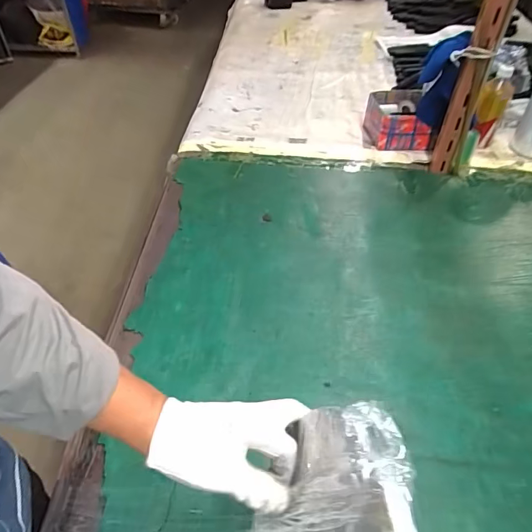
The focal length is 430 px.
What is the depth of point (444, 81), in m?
0.80
